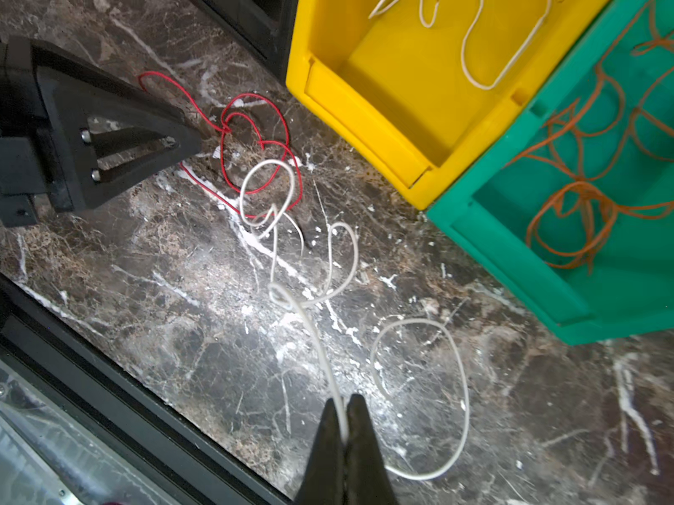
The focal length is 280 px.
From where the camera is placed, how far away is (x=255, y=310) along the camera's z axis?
231 millimetres

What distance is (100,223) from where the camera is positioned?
0.244 metres

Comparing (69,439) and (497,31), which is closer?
(497,31)

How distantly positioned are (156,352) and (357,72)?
0.870 ft

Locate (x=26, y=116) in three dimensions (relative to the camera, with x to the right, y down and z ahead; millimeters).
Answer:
(-148, -60, 138)

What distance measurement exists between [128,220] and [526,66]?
28.9 centimetres

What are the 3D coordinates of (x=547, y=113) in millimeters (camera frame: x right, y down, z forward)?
(94, -58, 123)

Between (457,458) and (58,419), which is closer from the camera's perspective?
(457,458)

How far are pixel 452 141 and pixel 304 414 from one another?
0.226 metres

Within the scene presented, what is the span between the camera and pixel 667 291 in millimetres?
135

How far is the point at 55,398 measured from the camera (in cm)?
25.6

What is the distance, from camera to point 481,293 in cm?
20.8

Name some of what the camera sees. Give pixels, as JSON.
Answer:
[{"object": "white cable", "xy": [318, 338]}]

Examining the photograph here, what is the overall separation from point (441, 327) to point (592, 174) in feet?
0.471

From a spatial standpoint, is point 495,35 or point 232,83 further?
point 232,83

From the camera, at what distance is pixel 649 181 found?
18.5 cm

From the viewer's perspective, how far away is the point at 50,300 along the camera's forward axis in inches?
10.01

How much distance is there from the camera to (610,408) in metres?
0.201
